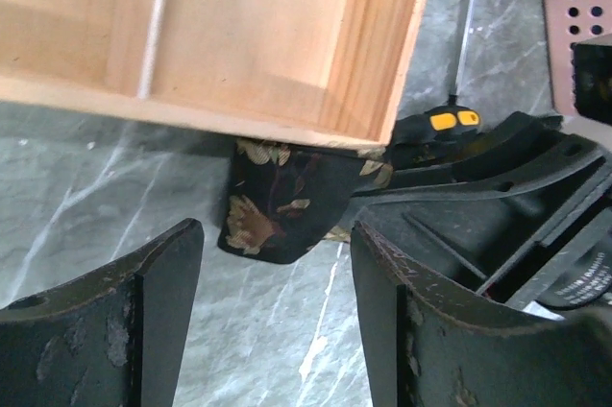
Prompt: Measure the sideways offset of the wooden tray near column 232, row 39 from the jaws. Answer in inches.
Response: Left: 0.8in

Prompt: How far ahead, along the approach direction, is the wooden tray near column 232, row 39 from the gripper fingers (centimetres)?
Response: 8.2cm

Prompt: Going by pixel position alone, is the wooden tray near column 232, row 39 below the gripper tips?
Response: No

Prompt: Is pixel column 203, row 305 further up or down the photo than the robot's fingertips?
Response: Down

